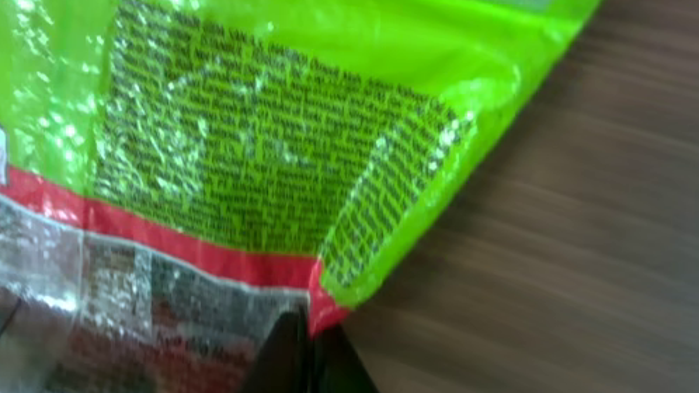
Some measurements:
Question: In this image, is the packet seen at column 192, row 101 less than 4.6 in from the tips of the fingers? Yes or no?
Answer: yes

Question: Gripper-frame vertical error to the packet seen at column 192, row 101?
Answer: up 1.8 in

